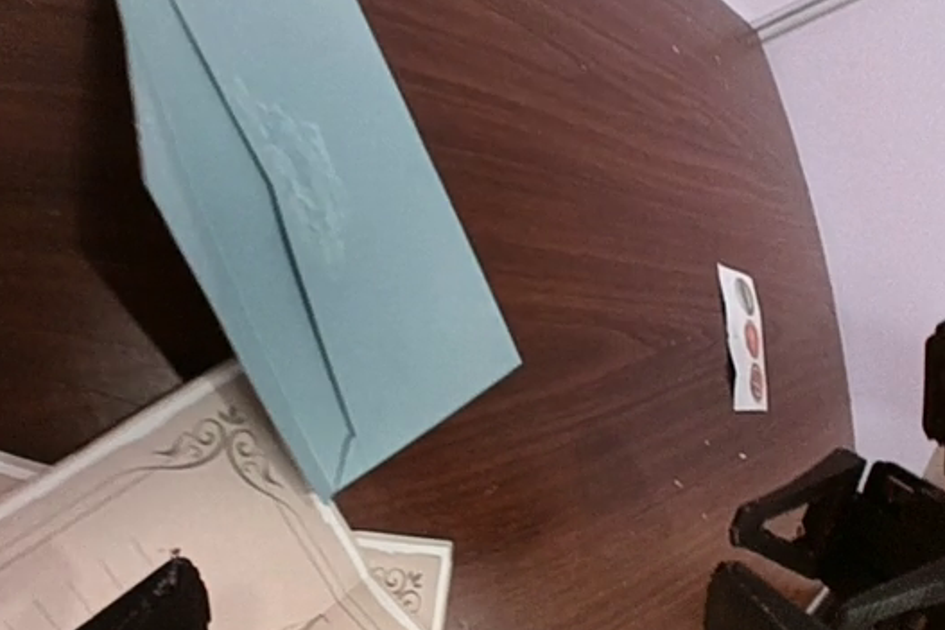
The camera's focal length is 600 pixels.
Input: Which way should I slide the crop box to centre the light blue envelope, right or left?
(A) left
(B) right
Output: A
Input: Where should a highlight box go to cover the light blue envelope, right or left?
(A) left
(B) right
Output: A
